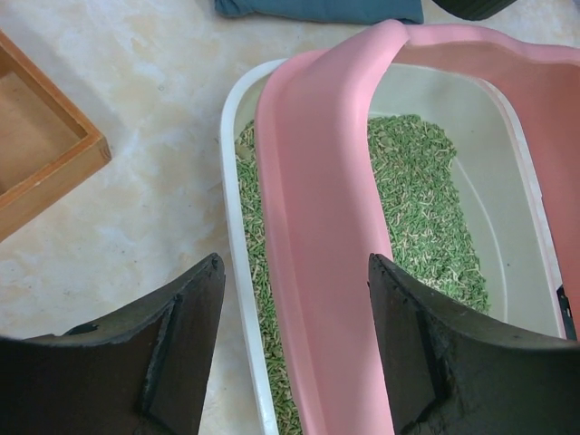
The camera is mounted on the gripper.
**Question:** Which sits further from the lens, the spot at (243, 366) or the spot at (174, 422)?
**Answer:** spot at (243, 366)

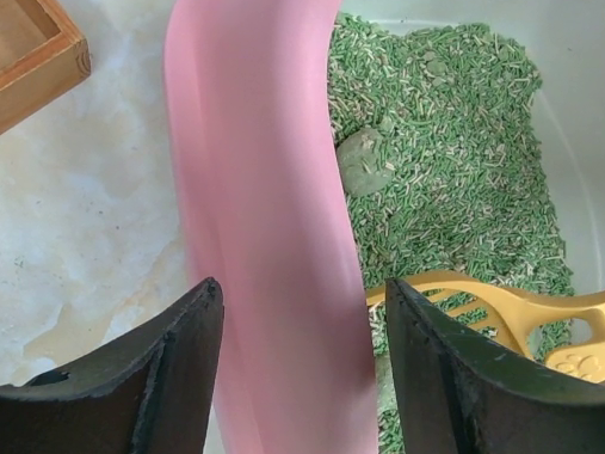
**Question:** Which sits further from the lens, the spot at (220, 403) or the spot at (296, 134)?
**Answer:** spot at (220, 403)

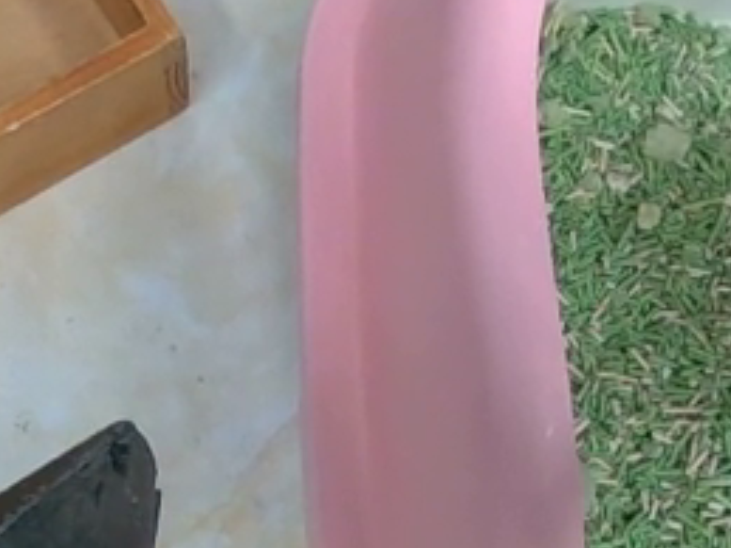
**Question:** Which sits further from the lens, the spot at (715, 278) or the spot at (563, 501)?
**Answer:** spot at (715, 278)

